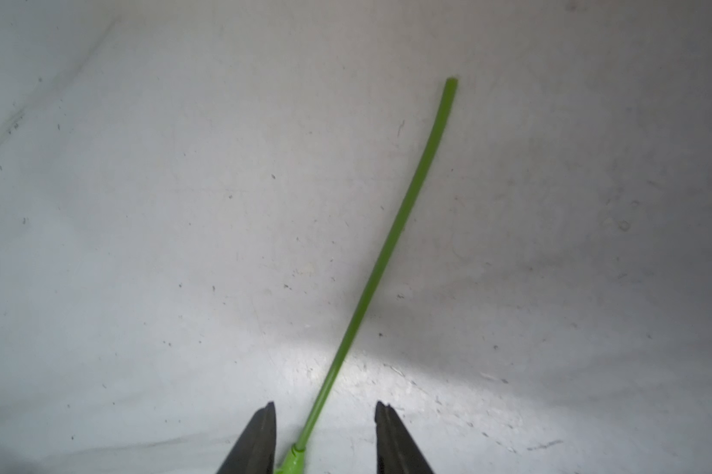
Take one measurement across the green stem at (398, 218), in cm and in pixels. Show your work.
Physical size ≈ 18.2 cm
Edges: (302, 450), (456, 79)
Apparent size = √((456 − 302)² + (450 − 79)²) = 402 px
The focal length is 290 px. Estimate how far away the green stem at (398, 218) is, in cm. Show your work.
Depth = focal length × physical size / apparent size = 290 × 18.2 / 402 = 13.1 cm
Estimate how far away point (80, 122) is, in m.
0.190
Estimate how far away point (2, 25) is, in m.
0.207
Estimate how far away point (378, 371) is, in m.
0.141
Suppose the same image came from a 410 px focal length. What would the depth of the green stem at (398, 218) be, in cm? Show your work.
Depth = focal length × physical size / apparent size = 410 × 18.2 / 402 = 18.6 cm
